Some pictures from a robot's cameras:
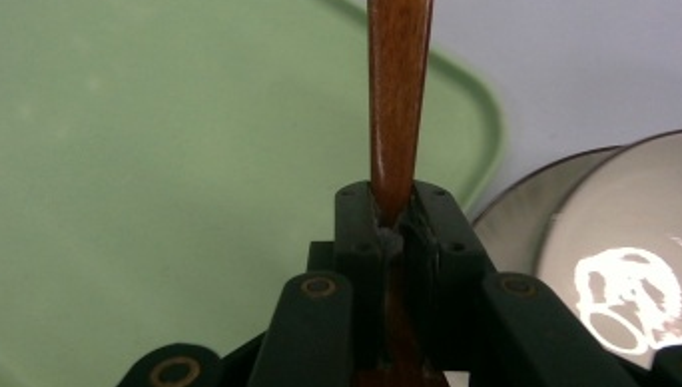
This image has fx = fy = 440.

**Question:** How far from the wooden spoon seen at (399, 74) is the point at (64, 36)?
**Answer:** 24.2 centimetres

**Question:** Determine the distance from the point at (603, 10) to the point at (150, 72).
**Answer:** 23.7 centimetres

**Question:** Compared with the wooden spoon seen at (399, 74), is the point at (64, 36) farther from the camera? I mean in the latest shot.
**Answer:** yes

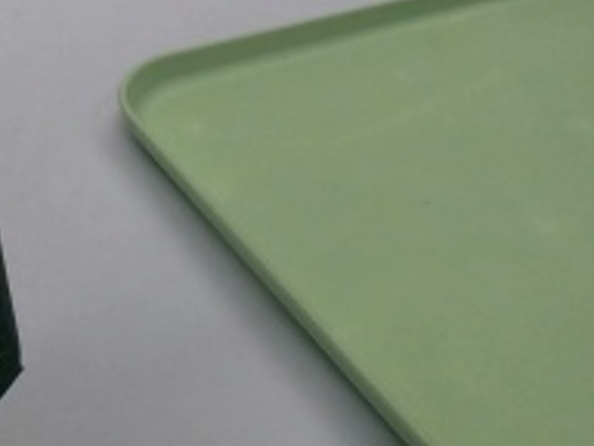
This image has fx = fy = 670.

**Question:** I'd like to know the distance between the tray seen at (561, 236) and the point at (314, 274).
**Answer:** 9.1 centimetres

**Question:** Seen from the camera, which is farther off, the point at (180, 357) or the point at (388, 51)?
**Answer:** the point at (388, 51)

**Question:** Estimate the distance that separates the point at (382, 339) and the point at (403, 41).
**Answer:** 18.4 centimetres

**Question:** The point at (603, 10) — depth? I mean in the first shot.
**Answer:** 21.1 centimetres

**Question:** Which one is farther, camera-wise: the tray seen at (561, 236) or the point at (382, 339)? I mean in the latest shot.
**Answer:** the tray seen at (561, 236)

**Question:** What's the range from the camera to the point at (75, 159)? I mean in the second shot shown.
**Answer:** 23.6 centimetres

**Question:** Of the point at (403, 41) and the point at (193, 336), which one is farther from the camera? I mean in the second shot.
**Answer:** the point at (403, 41)

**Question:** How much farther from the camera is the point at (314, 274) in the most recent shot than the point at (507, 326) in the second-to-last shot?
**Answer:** 14.4 centimetres

